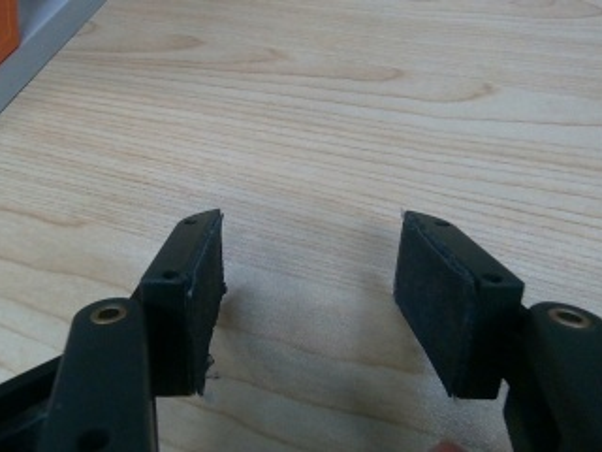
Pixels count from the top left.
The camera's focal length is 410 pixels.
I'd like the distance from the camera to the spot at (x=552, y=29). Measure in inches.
7.0
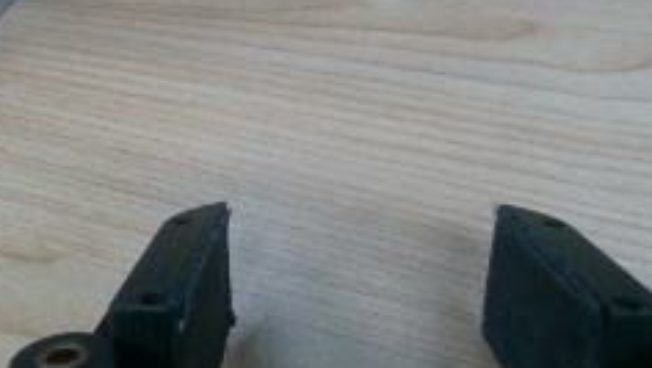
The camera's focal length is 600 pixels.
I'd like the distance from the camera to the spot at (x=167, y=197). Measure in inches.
5.1
